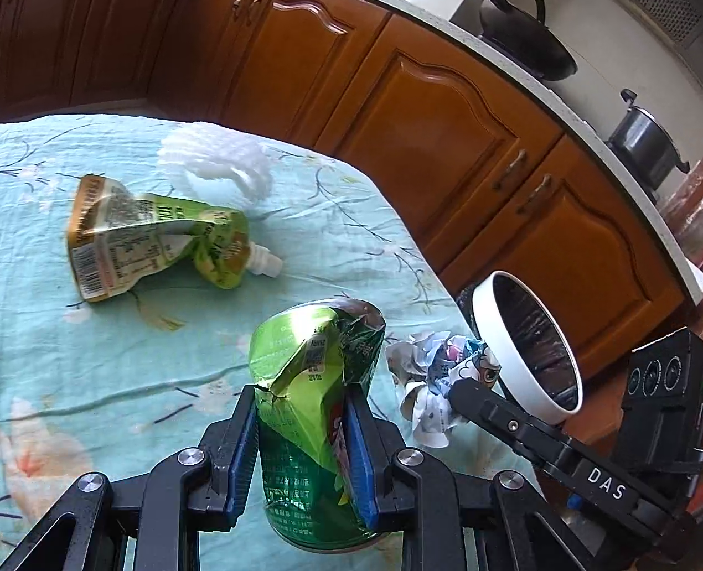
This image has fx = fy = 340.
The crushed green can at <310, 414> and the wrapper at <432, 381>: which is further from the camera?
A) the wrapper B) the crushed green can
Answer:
A
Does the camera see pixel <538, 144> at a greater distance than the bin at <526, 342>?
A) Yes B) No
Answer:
A
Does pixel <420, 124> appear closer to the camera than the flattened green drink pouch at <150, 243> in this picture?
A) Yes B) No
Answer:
B
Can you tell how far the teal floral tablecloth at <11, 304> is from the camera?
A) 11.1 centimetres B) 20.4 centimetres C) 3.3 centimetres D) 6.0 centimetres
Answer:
A
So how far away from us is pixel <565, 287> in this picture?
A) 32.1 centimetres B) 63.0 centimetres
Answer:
B
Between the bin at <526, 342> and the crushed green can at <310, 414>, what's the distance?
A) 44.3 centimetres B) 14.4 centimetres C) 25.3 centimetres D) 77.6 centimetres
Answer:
A
